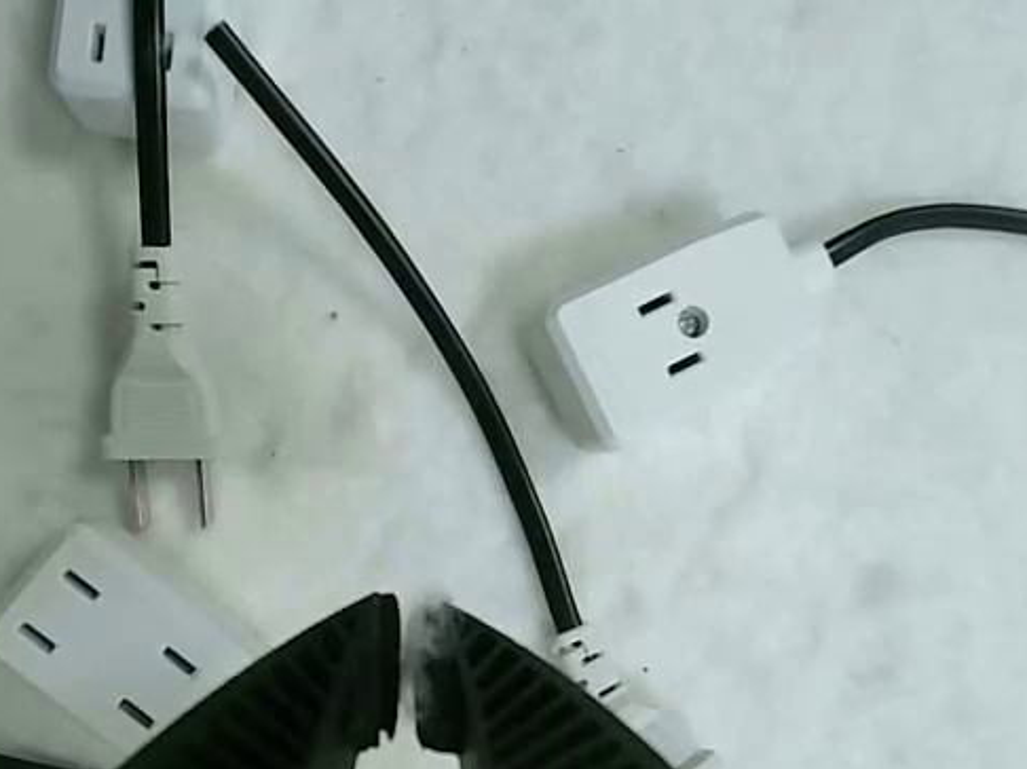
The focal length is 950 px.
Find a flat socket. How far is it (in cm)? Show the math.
Pixel: (117, 622)
Opposite edges: (70, 715), (173, 578)
Size in the image = sqrt((173 - 70)**2 + (715 - 578)**2) = 171 px
Real size ~ 2.9 cm
Depth = focal length * real size / size in the image = 950 * 2.9 / 171 = 16.1 cm
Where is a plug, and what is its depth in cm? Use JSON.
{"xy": [163, 413], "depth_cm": 17.5}
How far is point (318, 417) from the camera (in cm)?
18.8
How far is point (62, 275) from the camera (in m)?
0.19
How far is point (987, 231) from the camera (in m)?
0.20
